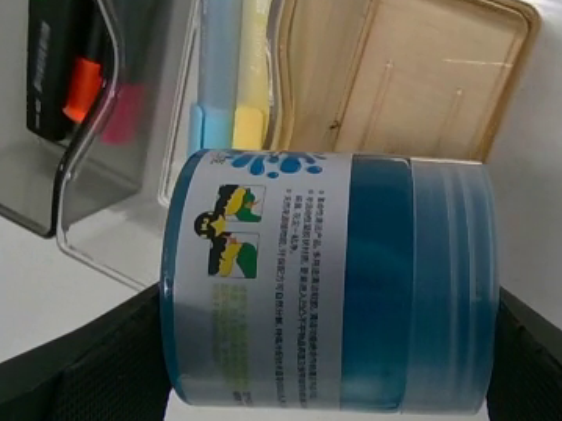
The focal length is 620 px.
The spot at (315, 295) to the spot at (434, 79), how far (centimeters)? 15.8 centimeters
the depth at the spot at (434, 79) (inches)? 10.0 inches
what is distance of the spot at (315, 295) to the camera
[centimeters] 12.5 centimeters
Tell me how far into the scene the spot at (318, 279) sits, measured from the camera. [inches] 4.9 inches
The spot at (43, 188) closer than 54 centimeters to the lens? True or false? True
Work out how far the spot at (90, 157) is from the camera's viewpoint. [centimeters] 29.3 centimeters
